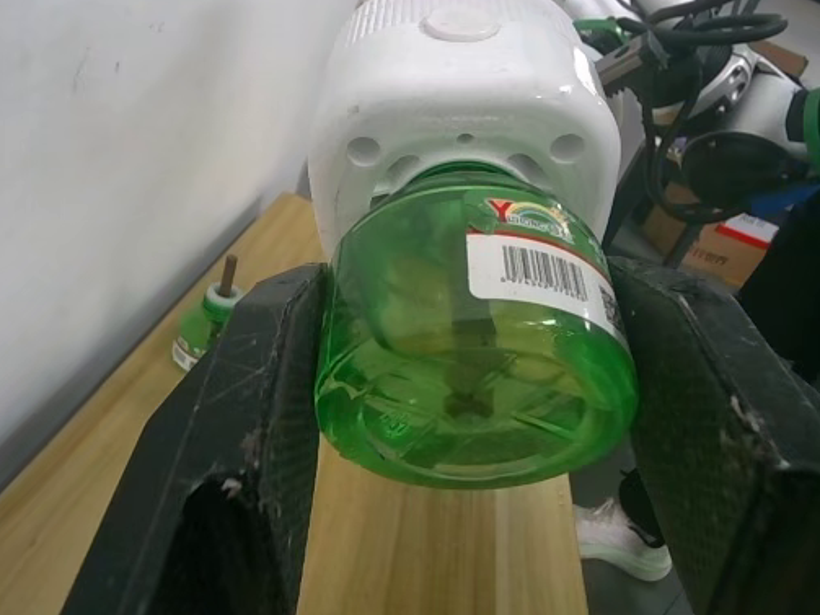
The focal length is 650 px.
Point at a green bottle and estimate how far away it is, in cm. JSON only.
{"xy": [475, 367], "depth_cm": 7.3}
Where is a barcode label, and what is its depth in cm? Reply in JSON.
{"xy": [507, 266], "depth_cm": 7.5}
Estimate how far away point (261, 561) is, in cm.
6.1
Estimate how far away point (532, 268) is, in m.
0.07
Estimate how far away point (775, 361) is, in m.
0.07
